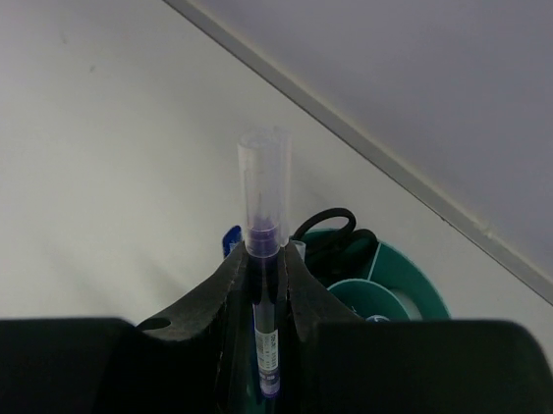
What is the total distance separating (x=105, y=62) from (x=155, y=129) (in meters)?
0.107

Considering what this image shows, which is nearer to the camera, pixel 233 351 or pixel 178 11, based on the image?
pixel 233 351

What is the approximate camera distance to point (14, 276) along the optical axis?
0.299 m

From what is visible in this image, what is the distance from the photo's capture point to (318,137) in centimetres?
42.6

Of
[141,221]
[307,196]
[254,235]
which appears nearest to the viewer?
[254,235]

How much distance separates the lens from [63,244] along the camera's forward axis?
317 millimetres

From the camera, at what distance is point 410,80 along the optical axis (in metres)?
0.382

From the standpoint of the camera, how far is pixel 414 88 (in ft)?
1.264

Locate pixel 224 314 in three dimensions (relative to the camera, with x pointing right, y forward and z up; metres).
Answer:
(-0.011, 0.083, -0.023)

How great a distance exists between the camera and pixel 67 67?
403mm

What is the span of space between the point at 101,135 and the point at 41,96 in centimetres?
7.6

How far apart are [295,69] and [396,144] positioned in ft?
0.504

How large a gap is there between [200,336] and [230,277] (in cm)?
4.4

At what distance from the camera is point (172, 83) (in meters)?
0.421

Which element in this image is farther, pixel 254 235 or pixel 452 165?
pixel 452 165

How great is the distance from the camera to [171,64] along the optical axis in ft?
1.423

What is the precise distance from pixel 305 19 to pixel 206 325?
16.34 inches

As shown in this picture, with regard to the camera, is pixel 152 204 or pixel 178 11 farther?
pixel 178 11

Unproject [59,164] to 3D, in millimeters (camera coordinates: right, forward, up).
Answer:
(-197, 350, 39)

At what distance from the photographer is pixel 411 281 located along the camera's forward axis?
0.868 ft

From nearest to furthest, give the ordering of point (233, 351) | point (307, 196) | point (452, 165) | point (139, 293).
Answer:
point (233, 351) < point (139, 293) < point (307, 196) < point (452, 165)

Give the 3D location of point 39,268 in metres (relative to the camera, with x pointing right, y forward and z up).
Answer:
(-0.186, 0.305, -0.048)

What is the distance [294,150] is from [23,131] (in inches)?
10.24
